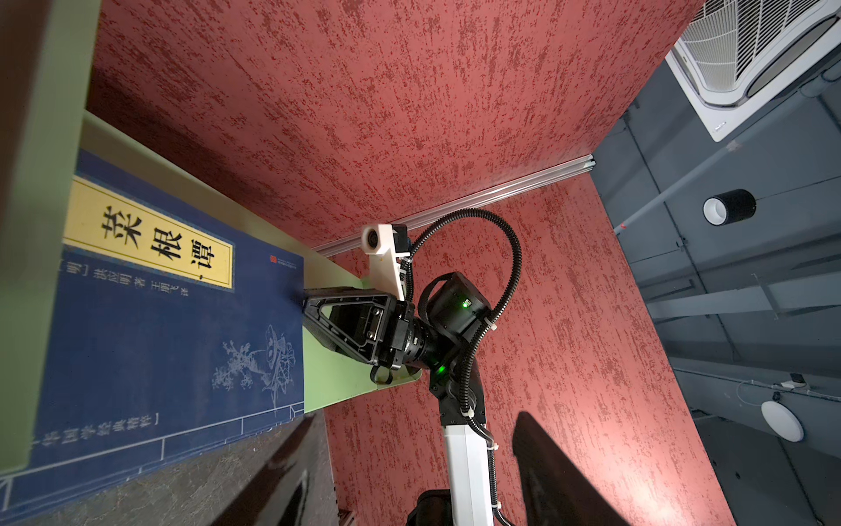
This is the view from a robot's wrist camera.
Q1. 3 centimeters forward along the gripper axis — would that still leave it short of the yellow title label at column 112, row 227? Write 1 for yes and 0 for no.
A1. 1

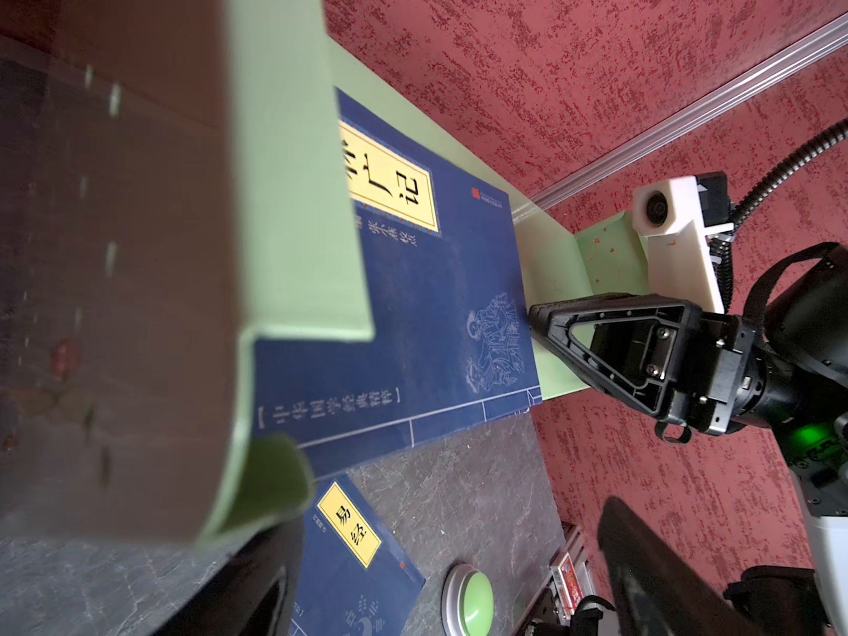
Q2. 50 centimeters forward along the gripper axis — would that still leave it short of the yellow title label at column 337, row 509? Write 1 for yes and 0 for no.
A2. 0

